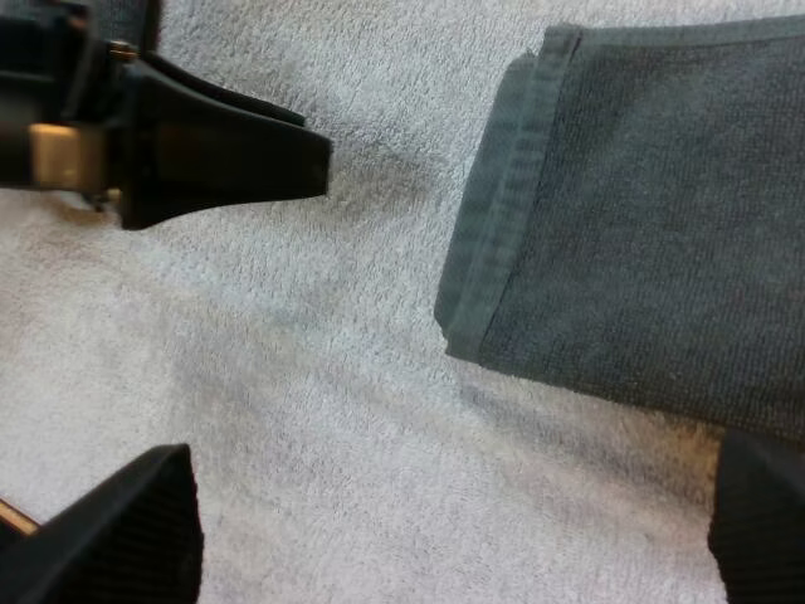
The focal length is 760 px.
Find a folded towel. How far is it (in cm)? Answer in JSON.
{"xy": [629, 188], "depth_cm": 30.9}
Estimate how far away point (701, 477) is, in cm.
29.6
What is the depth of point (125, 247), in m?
0.45
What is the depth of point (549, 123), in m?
0.33
